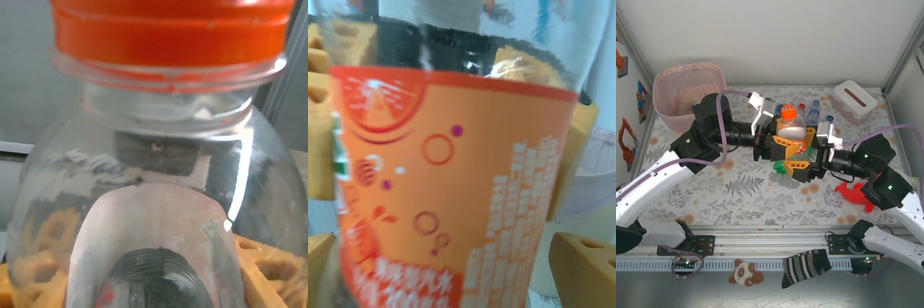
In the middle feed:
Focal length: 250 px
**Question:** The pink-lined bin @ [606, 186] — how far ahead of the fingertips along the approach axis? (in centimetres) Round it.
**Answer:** 26

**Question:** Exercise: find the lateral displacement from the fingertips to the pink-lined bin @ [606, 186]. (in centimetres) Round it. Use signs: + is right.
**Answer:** 25

